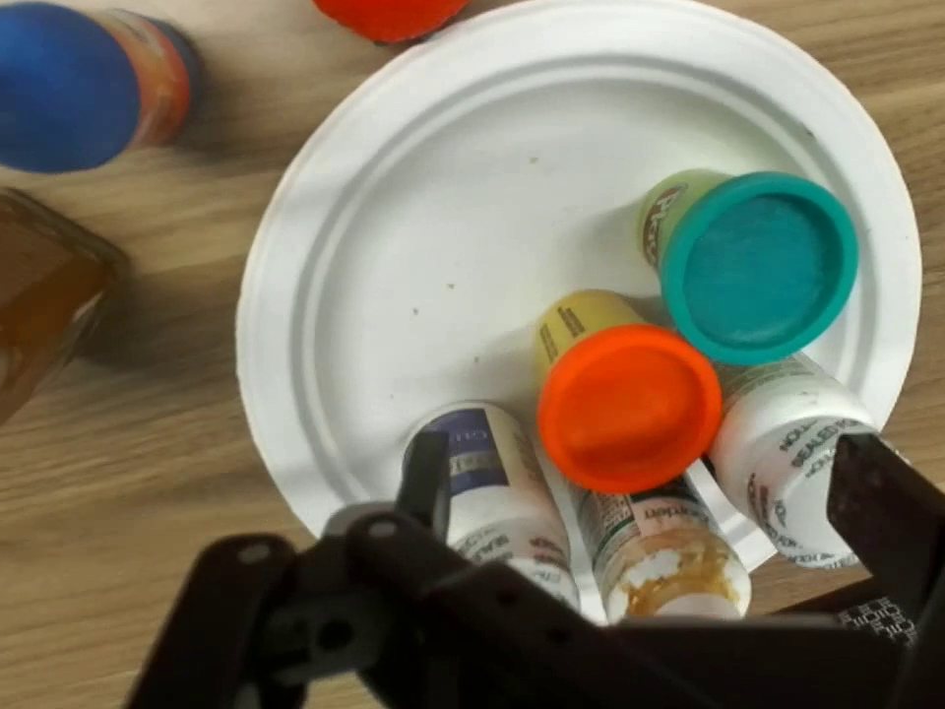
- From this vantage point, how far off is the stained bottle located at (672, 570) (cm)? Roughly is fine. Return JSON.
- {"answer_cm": 20}
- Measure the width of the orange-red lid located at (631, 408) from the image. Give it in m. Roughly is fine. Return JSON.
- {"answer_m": 0.05}
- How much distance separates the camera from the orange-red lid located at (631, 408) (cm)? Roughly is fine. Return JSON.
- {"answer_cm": 20}
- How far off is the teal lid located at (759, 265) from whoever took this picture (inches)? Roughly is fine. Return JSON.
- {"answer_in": 7}
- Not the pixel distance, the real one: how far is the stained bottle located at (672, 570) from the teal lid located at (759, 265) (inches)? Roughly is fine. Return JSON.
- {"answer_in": 3}
